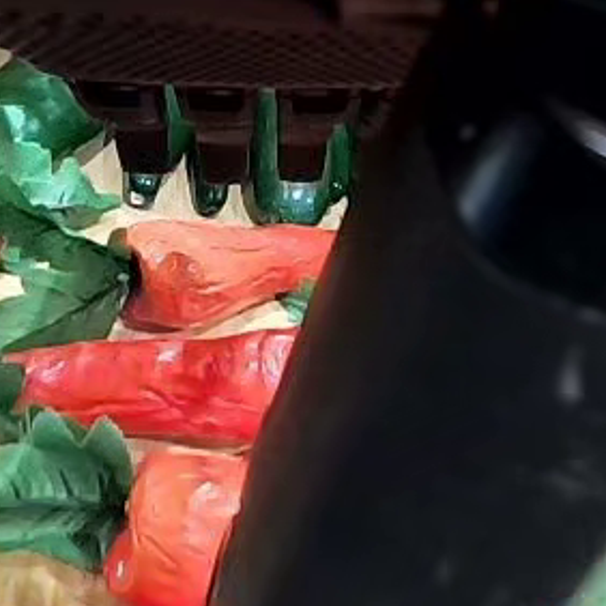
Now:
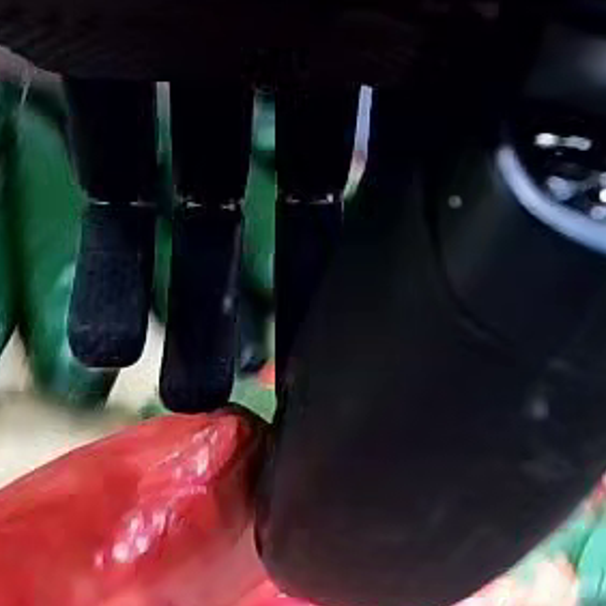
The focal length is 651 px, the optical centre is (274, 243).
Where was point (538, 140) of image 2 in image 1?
moved
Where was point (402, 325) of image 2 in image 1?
on the gripper
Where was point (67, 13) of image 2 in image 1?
on the gripper
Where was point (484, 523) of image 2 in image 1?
on the gripper
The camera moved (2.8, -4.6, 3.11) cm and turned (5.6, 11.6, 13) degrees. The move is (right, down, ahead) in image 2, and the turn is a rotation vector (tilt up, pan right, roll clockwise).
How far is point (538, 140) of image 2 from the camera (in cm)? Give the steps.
In image 1: it moved, so can't triangulate
Estimated depth ≈ 5.2 cm
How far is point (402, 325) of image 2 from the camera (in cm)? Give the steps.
In image 1: it moves with the camera, so can't triangulate
Estimated depth ≈ 6.1 cm
